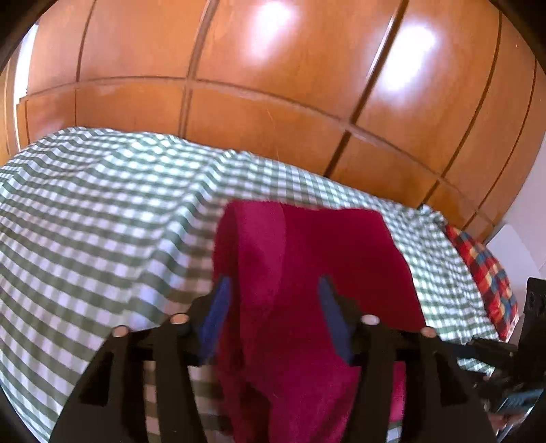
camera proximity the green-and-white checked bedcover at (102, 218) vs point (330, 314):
point (330, 314)
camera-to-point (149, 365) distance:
13.1 cm
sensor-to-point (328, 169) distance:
55.0 cm
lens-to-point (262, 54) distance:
34.8 cm
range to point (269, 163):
44.2 cm
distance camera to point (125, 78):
33.7 cm
